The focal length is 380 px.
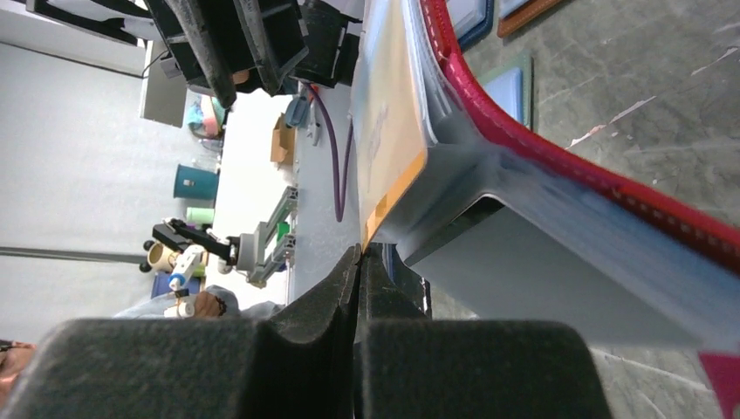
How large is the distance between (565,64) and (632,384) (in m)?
0.191

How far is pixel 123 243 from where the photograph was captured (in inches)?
99.91

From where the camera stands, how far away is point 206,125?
3.004m

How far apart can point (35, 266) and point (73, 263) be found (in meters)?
0.194

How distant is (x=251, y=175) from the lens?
2861 mm

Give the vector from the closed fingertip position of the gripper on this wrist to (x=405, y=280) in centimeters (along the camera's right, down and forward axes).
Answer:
(3.5, 5.7, 24.3)

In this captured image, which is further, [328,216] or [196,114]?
[196,114]

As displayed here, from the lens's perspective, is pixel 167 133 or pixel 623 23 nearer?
pixel 623 23

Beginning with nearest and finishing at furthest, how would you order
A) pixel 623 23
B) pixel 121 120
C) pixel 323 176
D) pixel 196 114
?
pixel 623 23 → pixel 323 176 → pixel 121 120 → pixel 196 114

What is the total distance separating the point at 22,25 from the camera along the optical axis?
245.4 cm

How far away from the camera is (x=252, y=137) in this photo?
117.62 inches

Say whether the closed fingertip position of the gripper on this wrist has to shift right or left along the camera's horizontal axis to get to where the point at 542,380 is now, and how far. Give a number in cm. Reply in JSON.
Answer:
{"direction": "right", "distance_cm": 1.9}

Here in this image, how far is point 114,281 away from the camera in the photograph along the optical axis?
249.4 centimetres

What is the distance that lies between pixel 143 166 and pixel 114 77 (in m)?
0.677

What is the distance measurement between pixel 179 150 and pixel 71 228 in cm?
84.2

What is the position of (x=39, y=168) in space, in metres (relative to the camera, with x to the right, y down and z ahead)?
(-2.182, -0.256, 2.424)

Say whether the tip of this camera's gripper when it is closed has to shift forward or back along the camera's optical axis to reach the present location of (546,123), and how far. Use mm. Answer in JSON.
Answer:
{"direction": "forward", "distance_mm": 104}

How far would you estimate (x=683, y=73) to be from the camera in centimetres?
18.1

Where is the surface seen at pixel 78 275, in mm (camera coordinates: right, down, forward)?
(-1930, 437, 2420)

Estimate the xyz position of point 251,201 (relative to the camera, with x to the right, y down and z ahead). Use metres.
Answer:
(-0.916, -0.047, 2.771)

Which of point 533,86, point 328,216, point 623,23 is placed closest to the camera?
point 623,23

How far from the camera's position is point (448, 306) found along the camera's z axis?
31.9 cm

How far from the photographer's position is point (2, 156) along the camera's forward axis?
2.360m

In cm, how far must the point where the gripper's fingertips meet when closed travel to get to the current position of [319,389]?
9.5

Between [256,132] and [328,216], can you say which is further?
[256,132]

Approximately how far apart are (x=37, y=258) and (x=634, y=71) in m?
3.154

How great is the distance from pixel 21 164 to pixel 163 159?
0.801 m
